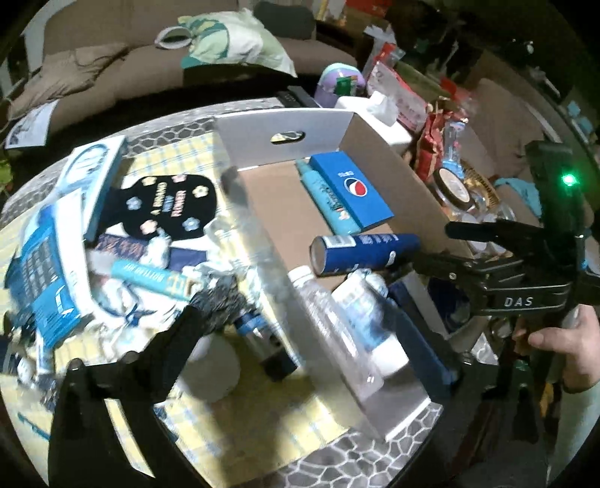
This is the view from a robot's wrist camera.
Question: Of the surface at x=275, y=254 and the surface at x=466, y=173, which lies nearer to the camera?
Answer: The surface at x=275, y=254.

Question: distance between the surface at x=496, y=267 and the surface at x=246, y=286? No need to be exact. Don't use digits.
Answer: Ten inches.

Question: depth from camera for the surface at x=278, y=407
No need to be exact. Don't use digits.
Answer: Eight inches.

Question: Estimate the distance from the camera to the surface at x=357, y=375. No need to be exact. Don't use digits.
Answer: Eight inches.

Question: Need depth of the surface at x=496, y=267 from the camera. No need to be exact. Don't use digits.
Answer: Four inches.

